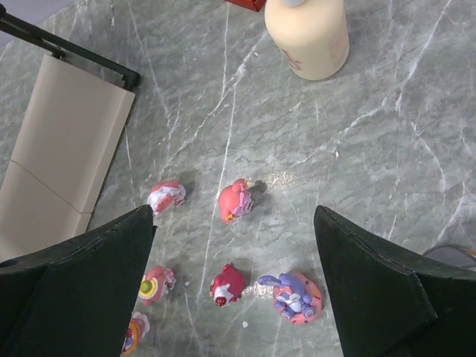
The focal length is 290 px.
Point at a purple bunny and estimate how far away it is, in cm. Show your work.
Position in the image: (293, 299)
Edges: (274, 304), (303, 285)
Span in pixels = √((303 - 274)² + (304 - 285)²) = 35 px
Real span ≈ 4.3 cm
Distance = focal length · real span / span in pixels = 290 · 4.3 / 35 = 35.6 cm
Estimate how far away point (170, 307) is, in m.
0.458
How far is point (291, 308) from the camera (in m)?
0.355
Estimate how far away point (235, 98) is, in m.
0.430
